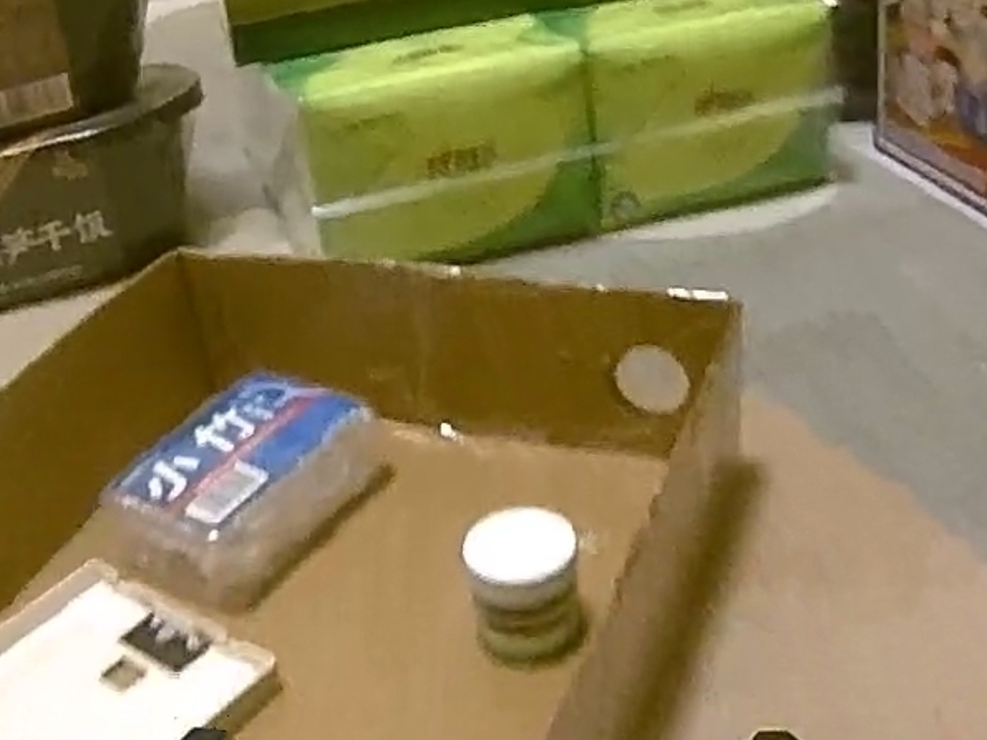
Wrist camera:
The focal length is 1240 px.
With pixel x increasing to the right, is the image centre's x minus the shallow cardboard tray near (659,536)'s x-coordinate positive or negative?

negative

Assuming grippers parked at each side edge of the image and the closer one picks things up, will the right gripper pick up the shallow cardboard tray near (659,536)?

yes

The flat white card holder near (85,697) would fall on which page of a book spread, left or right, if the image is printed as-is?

left

